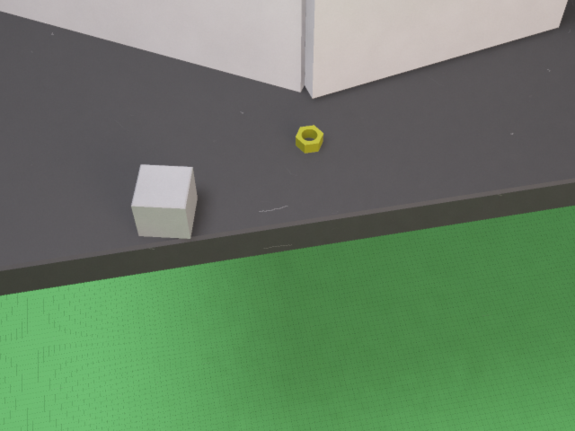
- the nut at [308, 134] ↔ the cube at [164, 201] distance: 4.7 inches
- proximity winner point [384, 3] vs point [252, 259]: point [384, 3]
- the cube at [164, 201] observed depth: 18.7 inches
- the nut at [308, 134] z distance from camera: 21.4 inches
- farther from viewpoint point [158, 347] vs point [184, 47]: point [158, 347]
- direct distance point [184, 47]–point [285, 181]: 5.3 inches
